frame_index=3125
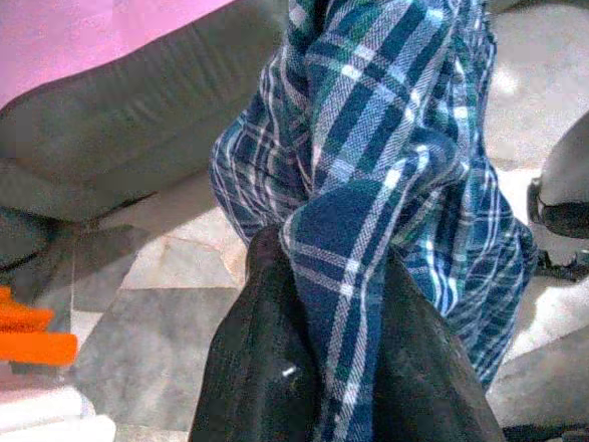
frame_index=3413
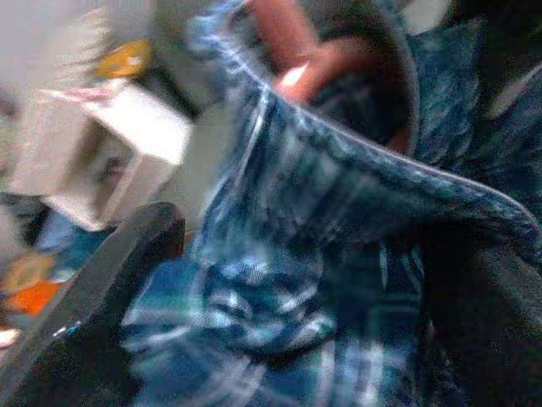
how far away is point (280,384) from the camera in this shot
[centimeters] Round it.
6 cm
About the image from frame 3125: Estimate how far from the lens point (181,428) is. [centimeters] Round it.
81 cm
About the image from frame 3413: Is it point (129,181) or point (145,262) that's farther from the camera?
point (129,181)
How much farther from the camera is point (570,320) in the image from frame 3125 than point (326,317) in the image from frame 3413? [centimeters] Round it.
58 cm
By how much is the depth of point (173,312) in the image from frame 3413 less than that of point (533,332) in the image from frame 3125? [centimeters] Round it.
60 cm
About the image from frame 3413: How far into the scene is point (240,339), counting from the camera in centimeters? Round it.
6 cm
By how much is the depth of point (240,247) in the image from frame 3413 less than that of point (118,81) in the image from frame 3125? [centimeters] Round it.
55 cm
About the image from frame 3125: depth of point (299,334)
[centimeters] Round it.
6 cm
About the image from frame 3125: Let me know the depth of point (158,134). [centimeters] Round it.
74 cm
